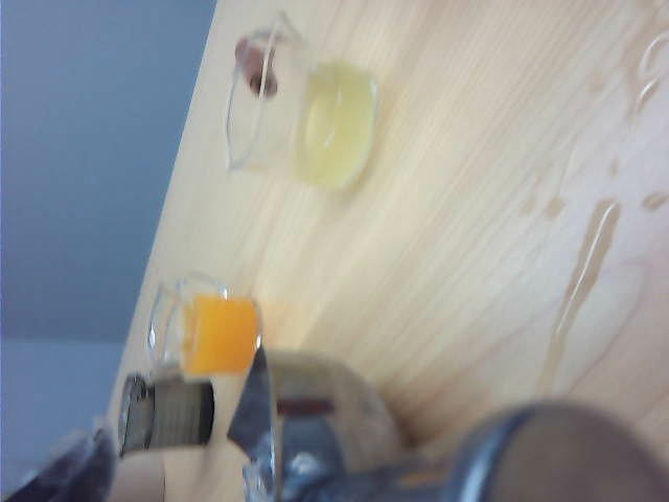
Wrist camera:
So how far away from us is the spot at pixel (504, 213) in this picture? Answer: 14.4cm
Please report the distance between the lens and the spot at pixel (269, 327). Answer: 29.6cm
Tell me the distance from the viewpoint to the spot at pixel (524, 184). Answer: 13.9cm
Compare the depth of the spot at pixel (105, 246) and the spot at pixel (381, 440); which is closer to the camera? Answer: the spot at pixel (381, 440)
